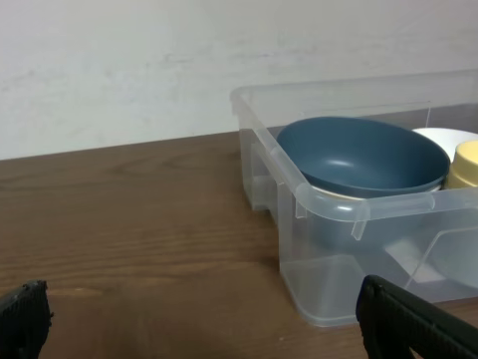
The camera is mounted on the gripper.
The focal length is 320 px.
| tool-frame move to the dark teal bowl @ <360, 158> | 20.4 cm to the right, 7.9 cm down, 30.0 cm forward |
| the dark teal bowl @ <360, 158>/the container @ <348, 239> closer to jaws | the container |
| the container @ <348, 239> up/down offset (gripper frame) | 5.1 cm down |
